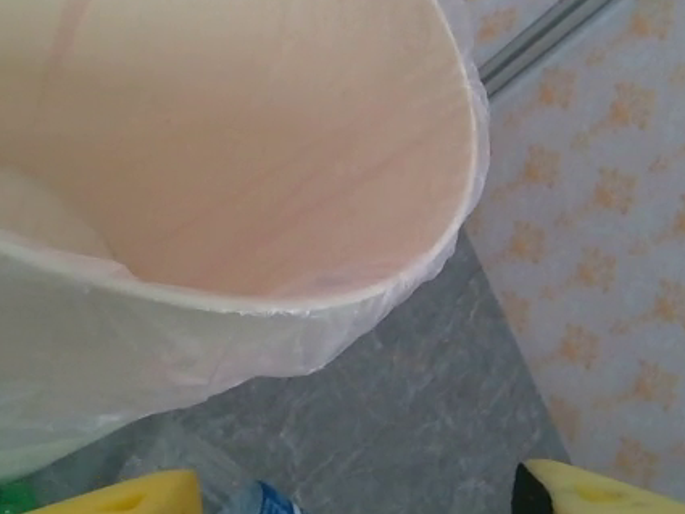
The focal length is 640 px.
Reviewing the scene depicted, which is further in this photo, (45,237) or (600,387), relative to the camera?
(600,387)

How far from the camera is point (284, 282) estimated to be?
10.88 inches

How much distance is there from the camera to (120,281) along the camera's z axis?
0.118 meters

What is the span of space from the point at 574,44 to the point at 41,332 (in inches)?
29.05

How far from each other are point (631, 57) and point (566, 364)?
360 mm

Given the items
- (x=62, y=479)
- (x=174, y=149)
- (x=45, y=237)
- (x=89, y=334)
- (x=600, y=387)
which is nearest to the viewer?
(x=89, y=334)

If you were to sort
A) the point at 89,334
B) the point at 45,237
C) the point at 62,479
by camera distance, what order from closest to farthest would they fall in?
the point at 89,334
the point at 62,479
the point at 45,237

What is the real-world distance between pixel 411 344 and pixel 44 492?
0.355m

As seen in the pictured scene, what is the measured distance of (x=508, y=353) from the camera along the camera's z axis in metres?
0.715

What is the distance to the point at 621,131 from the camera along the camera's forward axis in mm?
699

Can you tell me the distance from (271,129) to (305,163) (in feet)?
0.099

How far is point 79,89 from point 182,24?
79 millimetres

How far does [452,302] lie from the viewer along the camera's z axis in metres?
0.692

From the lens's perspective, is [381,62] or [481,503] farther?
[481,503]

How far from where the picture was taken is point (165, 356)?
0.433 feet

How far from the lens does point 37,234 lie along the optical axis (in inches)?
15.93

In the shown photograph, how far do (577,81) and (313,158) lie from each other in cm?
55.0

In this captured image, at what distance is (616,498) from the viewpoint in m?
0.077

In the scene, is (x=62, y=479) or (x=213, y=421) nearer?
(x=62, y=479)

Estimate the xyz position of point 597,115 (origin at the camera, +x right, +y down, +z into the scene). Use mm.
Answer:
(290, -162, 717)

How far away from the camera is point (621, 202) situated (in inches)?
27.75

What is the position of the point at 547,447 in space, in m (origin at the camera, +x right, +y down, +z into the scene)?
(0.221, 0.206, 0.679)

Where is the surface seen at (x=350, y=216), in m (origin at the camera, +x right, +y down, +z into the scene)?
(0.003, -0.016, 0.257)
